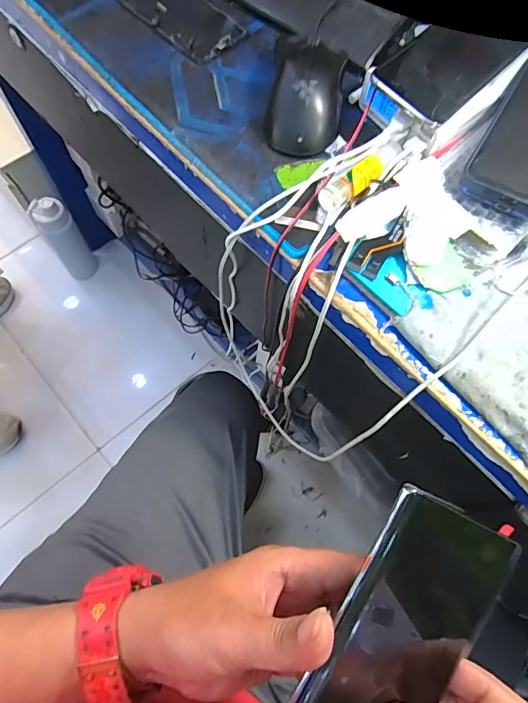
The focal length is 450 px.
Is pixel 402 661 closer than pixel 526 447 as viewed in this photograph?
Yes

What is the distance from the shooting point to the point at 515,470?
0.31m

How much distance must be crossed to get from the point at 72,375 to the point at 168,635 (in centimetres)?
104.1

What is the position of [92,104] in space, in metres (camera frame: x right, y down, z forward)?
(-0.182, -0.263, 0.479)

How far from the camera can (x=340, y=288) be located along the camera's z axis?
14.03 inches

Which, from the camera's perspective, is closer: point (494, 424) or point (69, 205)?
point (494, 424)

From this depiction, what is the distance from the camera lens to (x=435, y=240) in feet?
1.15

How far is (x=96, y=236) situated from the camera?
4.048 ft

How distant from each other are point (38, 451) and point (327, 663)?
41.62 inches

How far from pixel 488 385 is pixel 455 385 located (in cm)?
2.1

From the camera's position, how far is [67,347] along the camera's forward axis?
1190mm

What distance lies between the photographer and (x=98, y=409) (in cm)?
111.9

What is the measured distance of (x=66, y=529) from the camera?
48.5 cm

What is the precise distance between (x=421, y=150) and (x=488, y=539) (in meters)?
0.31

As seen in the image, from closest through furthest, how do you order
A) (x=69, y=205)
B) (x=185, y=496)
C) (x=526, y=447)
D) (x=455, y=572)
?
(x=455, y=572)
(x=526, y=447)
(x=185, y=496)
(x=69, y=205)

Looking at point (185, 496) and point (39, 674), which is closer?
point (39, 674)

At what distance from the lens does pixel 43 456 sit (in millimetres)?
1078

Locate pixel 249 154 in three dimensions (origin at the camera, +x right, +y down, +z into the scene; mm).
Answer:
(-13, -173, 396)

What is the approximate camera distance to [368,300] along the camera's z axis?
352mm

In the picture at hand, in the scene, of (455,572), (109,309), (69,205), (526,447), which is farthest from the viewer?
(109,309)

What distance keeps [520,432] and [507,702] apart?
16.1 cm

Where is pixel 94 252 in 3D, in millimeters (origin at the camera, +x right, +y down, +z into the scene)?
(-469, -274, 1249)

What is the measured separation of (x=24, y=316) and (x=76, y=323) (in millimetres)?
145
